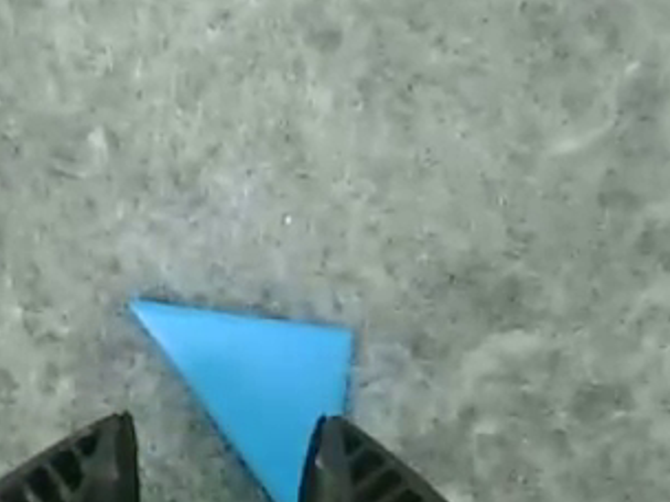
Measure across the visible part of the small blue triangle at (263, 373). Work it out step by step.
Physical size ≈ 2.2 cm
Edges: (210, 414), (326, 327)
Size in pixels = √((326 - 210)² + (414 - 327)²) = 145 px
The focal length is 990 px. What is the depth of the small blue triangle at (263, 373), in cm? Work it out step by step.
Depth = focal length · physical size / size in pixels = 990 · 2.2 / 145 = 15.0 cm
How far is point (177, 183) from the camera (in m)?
0.16
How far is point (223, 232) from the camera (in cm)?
15.9
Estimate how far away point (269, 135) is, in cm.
16.1
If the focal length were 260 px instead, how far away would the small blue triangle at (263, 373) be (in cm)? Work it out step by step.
Depth = focal length · physical size / size in pixels = 260 · 2.2 / 145 = 3.9 cm
